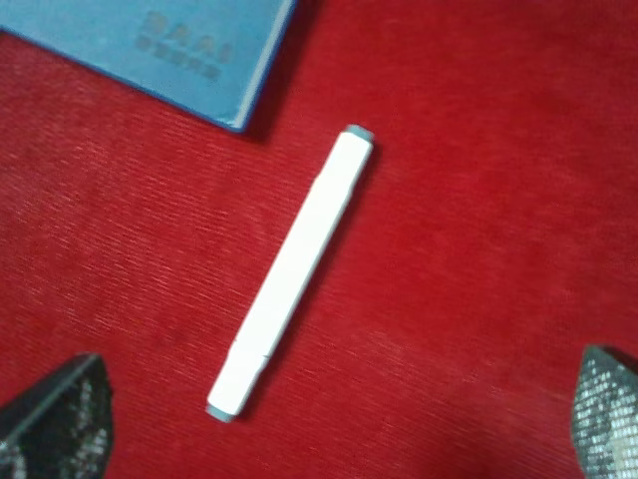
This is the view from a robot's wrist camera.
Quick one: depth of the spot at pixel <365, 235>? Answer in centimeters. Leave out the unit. 27.4
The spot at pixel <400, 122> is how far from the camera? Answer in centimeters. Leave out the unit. 27.5
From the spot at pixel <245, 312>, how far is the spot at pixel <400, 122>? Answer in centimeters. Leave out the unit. 11.4
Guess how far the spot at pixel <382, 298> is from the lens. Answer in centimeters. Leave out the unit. 27.3
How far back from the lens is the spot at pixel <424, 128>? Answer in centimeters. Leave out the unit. 27.4
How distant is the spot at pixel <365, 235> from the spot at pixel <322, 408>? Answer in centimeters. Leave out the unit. 8.1
